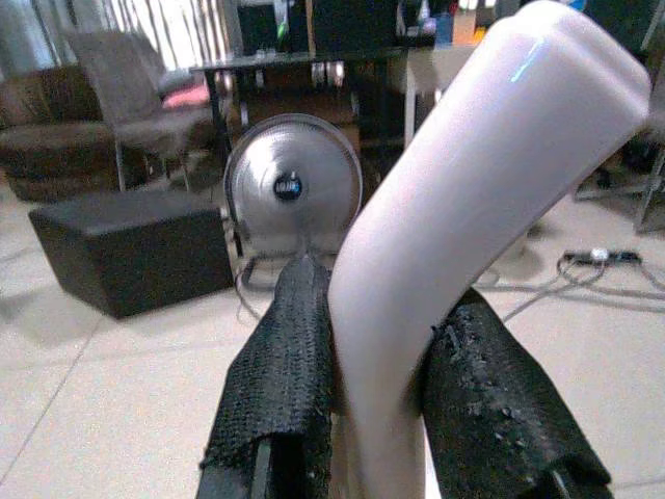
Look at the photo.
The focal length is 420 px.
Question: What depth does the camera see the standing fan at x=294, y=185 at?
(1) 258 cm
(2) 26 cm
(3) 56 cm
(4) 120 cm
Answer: 4

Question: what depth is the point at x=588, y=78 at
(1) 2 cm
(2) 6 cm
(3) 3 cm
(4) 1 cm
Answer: 2

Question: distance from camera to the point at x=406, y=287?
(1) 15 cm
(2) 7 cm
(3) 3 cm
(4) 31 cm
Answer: 2

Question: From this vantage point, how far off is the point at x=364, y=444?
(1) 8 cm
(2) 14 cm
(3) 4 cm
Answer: 1

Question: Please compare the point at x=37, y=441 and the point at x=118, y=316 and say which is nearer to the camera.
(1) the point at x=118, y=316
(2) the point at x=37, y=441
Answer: 2

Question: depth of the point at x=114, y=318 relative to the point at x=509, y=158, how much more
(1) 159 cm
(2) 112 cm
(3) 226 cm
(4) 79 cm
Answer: 2

